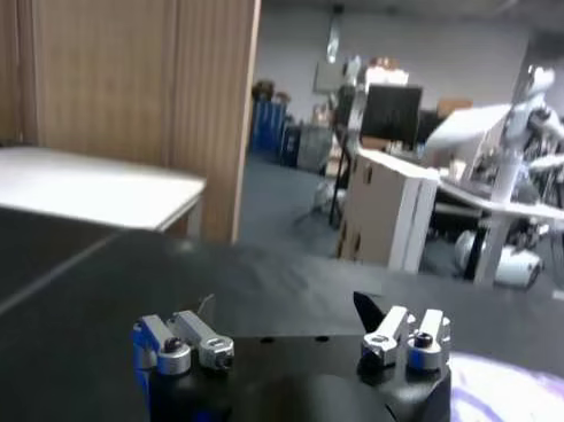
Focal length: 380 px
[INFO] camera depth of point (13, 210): 27.0 in
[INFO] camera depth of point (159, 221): 31.1 in
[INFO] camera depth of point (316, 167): 249.7 in
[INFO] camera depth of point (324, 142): 243.3 in
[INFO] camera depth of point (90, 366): 13.5 in
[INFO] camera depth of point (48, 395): 12.0 in
